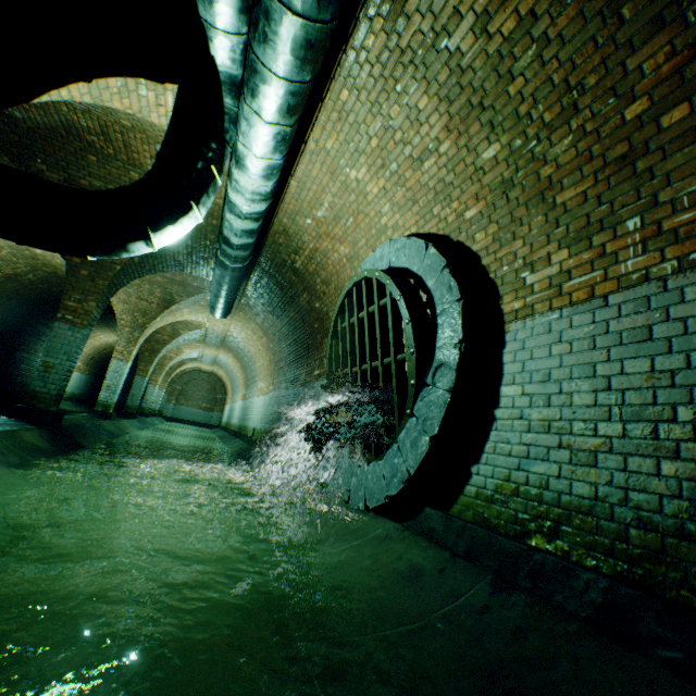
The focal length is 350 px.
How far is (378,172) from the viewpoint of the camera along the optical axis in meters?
4.41

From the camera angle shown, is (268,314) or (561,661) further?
(268,314)

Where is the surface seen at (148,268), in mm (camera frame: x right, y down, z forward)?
(-4480, -1794, 7812)

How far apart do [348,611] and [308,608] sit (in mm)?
248

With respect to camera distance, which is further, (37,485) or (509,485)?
(37,485)

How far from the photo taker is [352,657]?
5.60 ft

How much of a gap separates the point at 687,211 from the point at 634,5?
4.41 feet

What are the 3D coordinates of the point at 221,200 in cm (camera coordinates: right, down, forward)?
(-228, -265, 626)

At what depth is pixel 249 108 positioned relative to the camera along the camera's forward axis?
326 cm

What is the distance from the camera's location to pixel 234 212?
4902 mm

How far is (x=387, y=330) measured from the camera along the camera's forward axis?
168 inches

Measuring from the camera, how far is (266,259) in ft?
26.3

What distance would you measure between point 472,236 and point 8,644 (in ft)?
13.9

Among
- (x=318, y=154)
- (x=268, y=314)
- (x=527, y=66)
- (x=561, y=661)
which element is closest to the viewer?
(x=561, y=661)

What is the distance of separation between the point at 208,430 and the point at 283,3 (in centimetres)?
2779

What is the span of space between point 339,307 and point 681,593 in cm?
441

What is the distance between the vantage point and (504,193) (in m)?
3.18

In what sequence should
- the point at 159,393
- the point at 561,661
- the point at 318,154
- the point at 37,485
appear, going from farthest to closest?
the point at 159,393
the point at 318,154
the point at 37,485
the point at 561,661

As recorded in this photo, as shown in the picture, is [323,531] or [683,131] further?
[323,531]

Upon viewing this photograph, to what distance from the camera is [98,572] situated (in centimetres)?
234

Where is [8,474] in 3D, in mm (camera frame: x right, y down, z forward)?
(-3464, 1291, 3547)

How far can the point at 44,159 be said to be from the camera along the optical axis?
577 cm

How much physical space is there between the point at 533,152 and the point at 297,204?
392cm
